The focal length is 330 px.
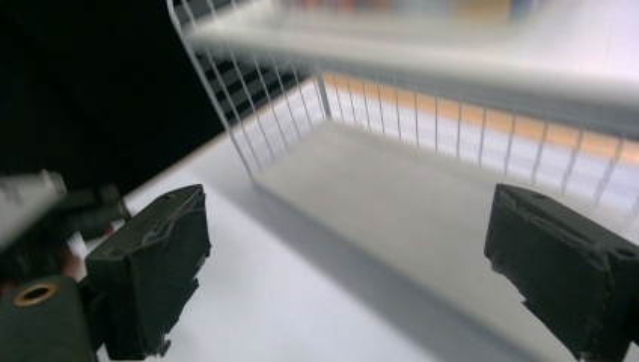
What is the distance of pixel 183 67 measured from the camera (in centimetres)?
119.8

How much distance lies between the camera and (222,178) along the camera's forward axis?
1.547 feet

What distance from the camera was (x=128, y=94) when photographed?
112.5 centimetres

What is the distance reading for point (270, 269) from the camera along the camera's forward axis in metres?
0.336

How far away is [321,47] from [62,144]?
1.198 m

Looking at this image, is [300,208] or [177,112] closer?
[300,208]

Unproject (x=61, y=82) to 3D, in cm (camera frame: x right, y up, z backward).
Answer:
(-79.1, 30.2, -99.7)

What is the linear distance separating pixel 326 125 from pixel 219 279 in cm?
25.6

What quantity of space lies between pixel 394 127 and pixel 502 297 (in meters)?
0.262

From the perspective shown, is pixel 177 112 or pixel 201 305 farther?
pixel 177 112

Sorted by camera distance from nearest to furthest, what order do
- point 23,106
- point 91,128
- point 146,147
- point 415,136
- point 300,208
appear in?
point 300,208 < point 415,136 < point 23,106 < point 91,128 < point 146,147

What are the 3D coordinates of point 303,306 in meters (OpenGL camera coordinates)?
(-0.014, -0.115, -0.297)

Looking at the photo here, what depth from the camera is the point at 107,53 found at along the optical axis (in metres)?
1.040

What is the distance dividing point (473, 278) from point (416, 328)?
2.39 inches

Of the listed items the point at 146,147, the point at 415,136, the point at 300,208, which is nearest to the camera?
the point at 300,208

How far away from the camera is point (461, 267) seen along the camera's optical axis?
0.887 feet

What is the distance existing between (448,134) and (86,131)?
3.820ft

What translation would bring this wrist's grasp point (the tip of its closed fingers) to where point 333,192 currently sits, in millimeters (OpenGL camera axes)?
(8, -7, -260)

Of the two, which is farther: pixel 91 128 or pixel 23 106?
pixel 91 128

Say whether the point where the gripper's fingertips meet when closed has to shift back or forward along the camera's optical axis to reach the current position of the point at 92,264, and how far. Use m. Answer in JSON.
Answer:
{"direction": "back", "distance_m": 0.053}

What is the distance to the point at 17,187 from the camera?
252 mm

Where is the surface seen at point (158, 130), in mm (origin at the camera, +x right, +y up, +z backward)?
(-606, 190, -1237)

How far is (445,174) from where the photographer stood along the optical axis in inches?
13.82

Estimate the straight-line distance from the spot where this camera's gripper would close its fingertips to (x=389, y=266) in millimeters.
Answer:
199

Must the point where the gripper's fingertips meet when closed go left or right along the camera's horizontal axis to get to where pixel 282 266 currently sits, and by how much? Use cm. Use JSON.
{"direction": "left", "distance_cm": 4.6}

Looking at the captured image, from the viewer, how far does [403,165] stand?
1.240 feet

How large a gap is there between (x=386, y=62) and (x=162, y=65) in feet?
3.951
